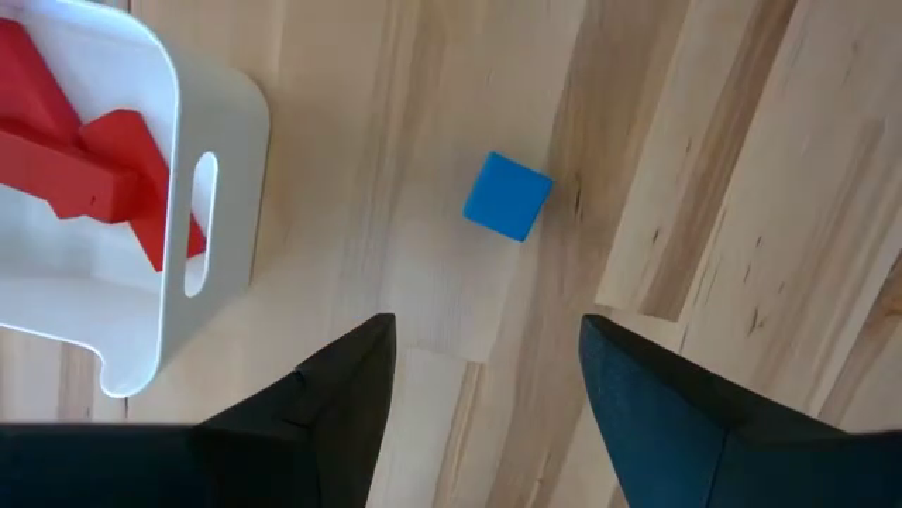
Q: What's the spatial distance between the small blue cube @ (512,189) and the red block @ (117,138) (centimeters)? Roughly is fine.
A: ~19 cm
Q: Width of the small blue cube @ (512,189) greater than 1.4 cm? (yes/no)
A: Yes
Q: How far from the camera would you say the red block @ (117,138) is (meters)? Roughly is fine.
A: ~0.21 m
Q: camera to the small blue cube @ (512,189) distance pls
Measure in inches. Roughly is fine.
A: ~8 in
